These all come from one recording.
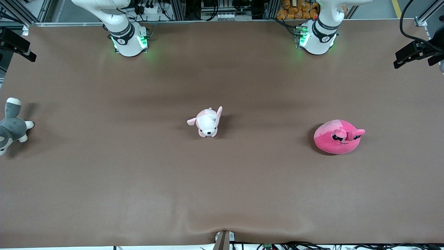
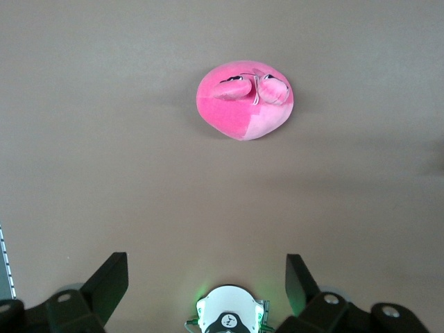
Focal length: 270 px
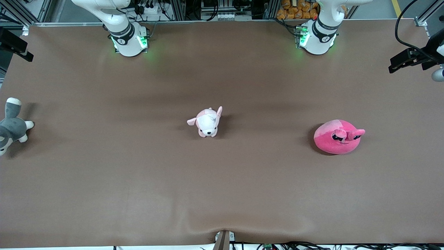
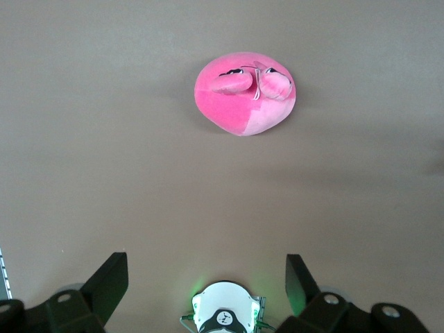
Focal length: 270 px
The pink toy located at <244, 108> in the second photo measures 167 mm across.
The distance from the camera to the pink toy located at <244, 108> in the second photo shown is 449 mm.
